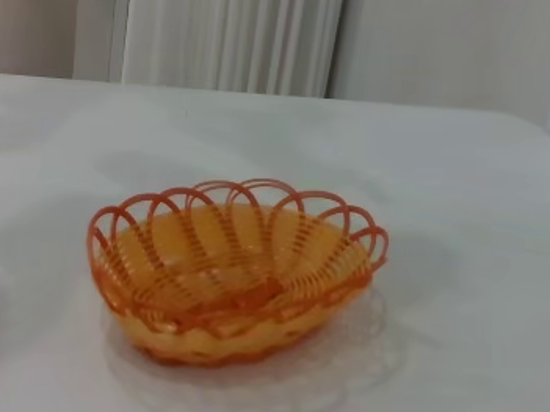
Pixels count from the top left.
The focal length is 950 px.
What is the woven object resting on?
It is resting on a white surface.
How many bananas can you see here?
There are no bananas in view.
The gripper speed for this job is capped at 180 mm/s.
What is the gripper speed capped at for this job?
180 mm/s
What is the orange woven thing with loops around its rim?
A basket
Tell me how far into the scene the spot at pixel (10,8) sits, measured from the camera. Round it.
83 inches
